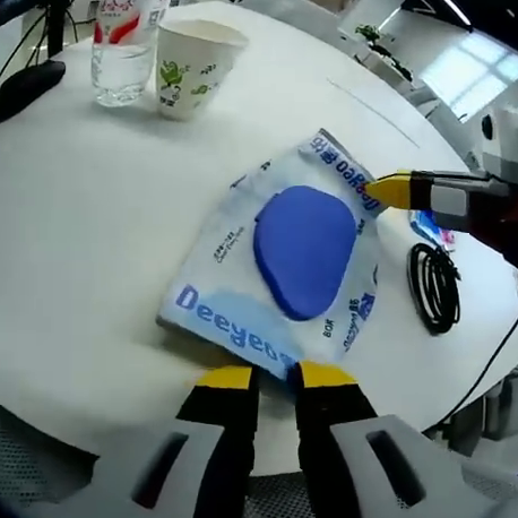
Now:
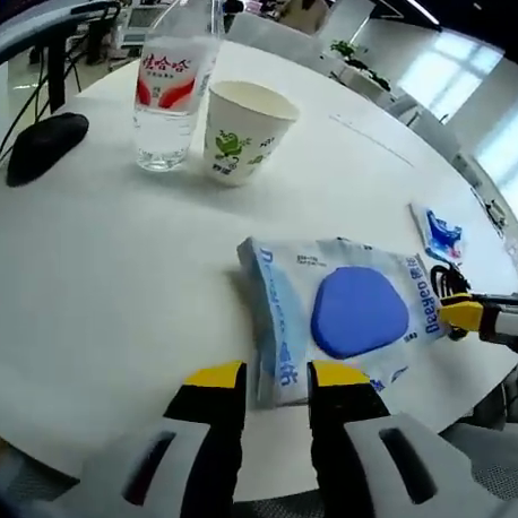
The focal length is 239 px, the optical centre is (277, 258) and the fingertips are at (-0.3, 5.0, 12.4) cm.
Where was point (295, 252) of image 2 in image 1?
[229, 182]
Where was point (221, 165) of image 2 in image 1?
[165, 97]
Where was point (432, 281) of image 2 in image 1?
[412, 259]
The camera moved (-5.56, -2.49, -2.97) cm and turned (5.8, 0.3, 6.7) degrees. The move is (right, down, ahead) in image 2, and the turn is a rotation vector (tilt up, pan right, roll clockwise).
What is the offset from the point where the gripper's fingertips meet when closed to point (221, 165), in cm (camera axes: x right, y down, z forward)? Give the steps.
Same point in image 1: (165, 97)
Lens distortion: too large to triangulate
Depth ≈ 18.2 cm
Right of the camera ≈ -4.6 cm
Down from the camera ≈ -7.6 cm
Offset = (right, down, depth) − fingertips = (-4.6, -7.6, 18.2) − (-0.3, 5.0, 12.4) = (-4.3, -12.6, 5.8) cm
Is that point where the fingertips would close? no
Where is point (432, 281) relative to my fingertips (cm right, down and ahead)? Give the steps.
Same point in image 1: (412, 259)
Lens distortion: too large to triangulate
Depth ≈ 26.8 cm
Right of the camera ≈ 20.6 cm
Down from the camera ≈ 3.0 cm
Offset = (right, down, depth) − fingertips = (20.6, 3.0, 26.8) − (-0.3, 5.0, 12.4) = (20.9, -2.0, 14.4) cm
Is that point where the fingertips would close? no
